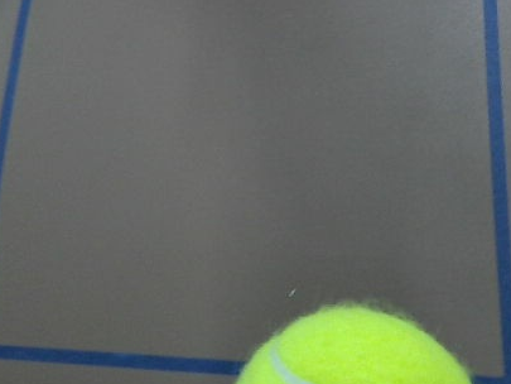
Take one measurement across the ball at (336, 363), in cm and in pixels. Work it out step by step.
Actual size ≈ 5.0 cm
Opposite edges: (247, 363), (458, 363)
Apparent size = 458 - 247 = 211 px
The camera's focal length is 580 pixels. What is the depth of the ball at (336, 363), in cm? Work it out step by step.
Depth = focal length * actual size / apparent size = 580 * 5.0 / 211 = 13.7 cm
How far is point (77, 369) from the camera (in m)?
0.43
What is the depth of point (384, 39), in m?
0.48
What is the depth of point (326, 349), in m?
0.13
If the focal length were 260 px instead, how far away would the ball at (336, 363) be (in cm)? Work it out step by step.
Depth = focal length * actual size / apparent size = 260 * 5.0 / 211 = 6.2 cm
